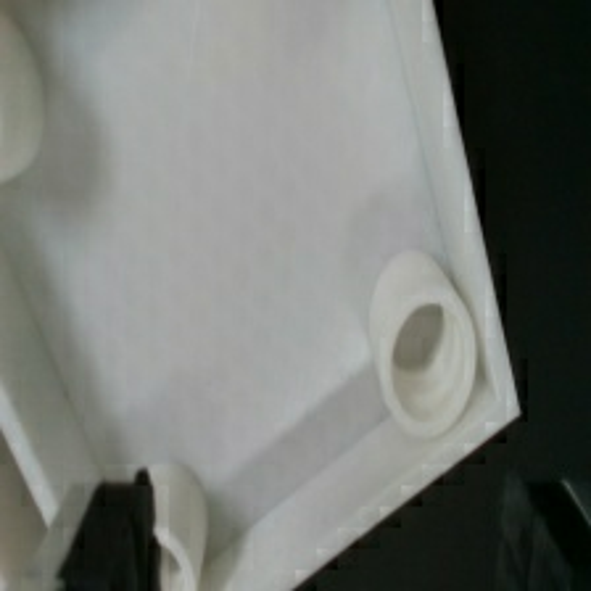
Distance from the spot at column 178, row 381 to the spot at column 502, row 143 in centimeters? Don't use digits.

Fourteen centimetres.

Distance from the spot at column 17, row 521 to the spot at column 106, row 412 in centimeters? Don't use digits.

Four centimetres.

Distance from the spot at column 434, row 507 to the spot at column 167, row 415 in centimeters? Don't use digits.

Twelve centimetres.

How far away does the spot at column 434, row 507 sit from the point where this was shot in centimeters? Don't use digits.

Nineteen centimetres.

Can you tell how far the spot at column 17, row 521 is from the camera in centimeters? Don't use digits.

Sixteen centimetres.

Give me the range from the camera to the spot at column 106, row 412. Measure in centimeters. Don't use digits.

Seventeen centimetres.

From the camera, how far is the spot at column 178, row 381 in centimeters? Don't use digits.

Seventeen centimetres.

